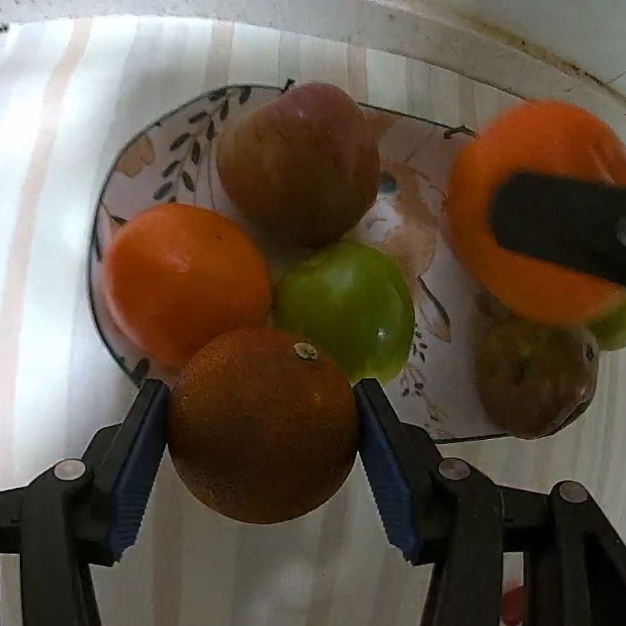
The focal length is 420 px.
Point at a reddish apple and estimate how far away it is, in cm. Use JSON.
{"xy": [297, 161], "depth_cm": 14.2}
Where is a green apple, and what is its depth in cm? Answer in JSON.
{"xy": [345, 309], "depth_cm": 14.2}
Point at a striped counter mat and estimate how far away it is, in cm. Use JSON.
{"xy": [14, 258], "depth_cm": 18.1}
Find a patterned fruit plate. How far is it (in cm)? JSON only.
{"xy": [145, 147], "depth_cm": 17.4}
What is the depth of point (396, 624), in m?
0.178
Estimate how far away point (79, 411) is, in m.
0.176
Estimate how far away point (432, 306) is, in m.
0.202
